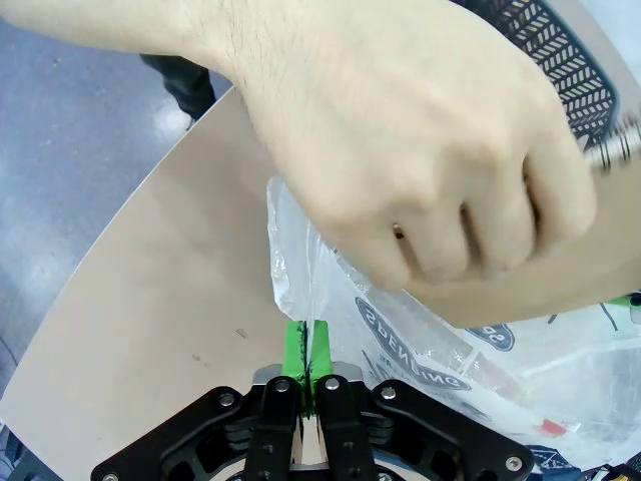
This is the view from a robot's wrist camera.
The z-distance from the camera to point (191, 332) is 14.7 inches.
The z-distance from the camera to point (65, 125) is 45.2 inches.
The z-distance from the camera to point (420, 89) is 4.0 inches.
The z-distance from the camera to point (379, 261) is 5.0 inches.
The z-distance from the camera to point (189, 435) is 3.3 inches.
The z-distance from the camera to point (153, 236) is 14.3 inches.
